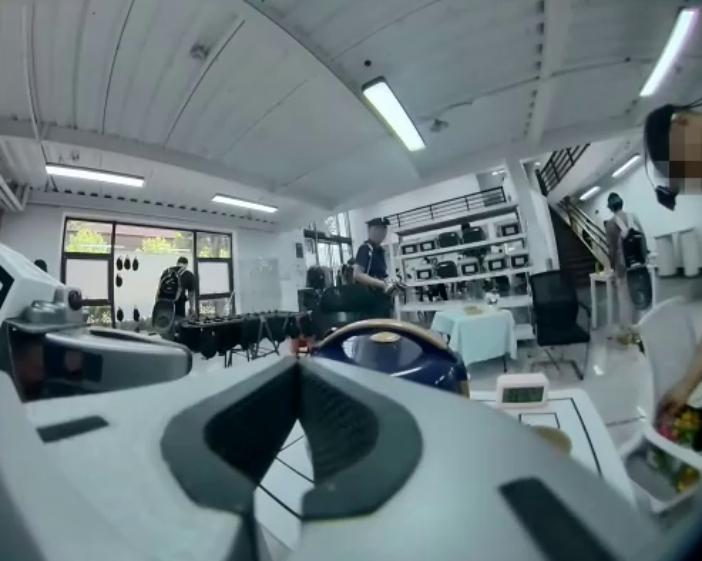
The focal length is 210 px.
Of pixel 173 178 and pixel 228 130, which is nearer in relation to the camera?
pixel 228 130

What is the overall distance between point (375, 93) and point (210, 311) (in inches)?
186.42

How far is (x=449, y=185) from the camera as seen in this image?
7.581 metres

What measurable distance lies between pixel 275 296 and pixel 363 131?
14.012 feet

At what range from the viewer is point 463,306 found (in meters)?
2.597

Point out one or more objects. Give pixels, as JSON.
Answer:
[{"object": "cooker", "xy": [390, 349]}]

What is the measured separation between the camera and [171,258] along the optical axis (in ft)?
10.758

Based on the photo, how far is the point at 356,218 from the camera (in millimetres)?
7470

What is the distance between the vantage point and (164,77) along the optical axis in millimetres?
808

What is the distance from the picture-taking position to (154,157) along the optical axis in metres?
1.504

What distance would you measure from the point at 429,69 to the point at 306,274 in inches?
214.64

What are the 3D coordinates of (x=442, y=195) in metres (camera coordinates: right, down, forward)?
(3.534, -3.072, 7.701)

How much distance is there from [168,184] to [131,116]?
149.2 centimetres

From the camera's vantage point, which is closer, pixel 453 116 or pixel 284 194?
pixel 453 116

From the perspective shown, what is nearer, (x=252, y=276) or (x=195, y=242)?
(x=195, y=242)

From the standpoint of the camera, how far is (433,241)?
3.131 meters

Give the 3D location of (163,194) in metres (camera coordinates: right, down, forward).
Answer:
(-3.030, -1.375, 2.486)

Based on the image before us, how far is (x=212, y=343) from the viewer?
1467 mm
